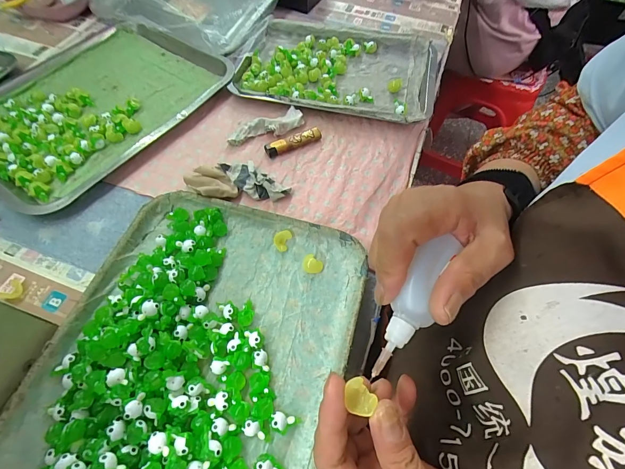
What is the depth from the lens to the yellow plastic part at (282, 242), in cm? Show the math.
Edge pixels: (282, 230), (282, 252)
Actual span across the view ≈ 2.4 cm
Apparent span = 252 − 230 = 22 px
Focal length ≈ 320 px
Distance = focal length × actual span ÷ apparent span = 320 × 2.4 ÷ 22 = 34.9 cm
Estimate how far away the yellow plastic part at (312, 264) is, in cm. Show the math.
Edge pixels: (303, 264), (323, 264)
Actual span across the view ≈ 2.2 cm
Apparent span = 323 − 303 = 20 px
Distance = focal length × actual span ÷ apparent span = 320 × 2.2 ÷ 20 = 35.2 cm
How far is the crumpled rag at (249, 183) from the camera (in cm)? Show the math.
Edge pixels: (221, 163), (276, 200)
Actual span across the view ≈ 8.4 cm
Apparent span = √((276 − 221)² + (200 − 163)²) = 66 px
Distance = focal length × actual span ÷ apparent span = 320 × 8.4 ÷ 66 = 40.7 cm
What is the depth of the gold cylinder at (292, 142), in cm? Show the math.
Edge pixels: (265, 152), (321, 131)
Actual span across the view ≈ 8.0 cm
Apparent span = √((321 − 265)² + (152 − 131)²) = 60 px
Distance = focal length × actual span ÷ apparent span = 320 × 8.0 ÷ 60 = 42.7 cm
